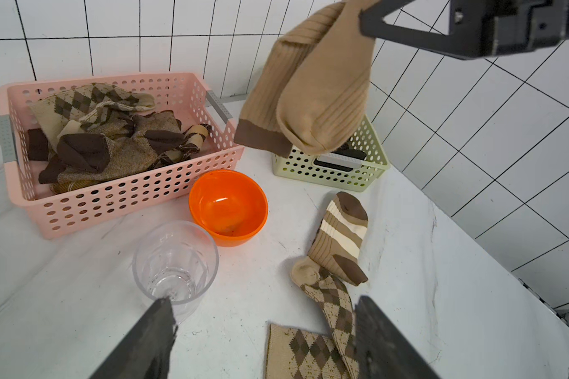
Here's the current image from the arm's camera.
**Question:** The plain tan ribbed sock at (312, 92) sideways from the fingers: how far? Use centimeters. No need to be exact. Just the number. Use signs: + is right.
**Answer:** 5

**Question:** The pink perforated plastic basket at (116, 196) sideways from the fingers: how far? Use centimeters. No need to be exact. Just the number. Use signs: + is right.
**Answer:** -17

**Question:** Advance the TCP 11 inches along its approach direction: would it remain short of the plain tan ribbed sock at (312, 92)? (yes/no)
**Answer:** No.

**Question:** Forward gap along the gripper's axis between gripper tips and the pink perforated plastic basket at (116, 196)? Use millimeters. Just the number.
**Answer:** 229

